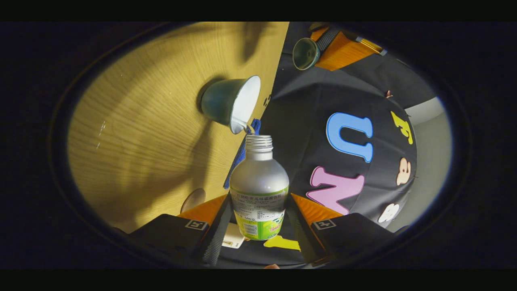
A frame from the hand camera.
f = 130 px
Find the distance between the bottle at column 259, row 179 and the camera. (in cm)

About 11.4 centimeters.

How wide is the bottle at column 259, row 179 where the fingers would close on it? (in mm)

It measures about 55 millimeters.

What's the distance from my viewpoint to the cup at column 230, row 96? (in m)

Somewhere near 0.099 meters.

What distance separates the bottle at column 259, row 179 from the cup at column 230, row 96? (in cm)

Close to 8.4 centimeters.

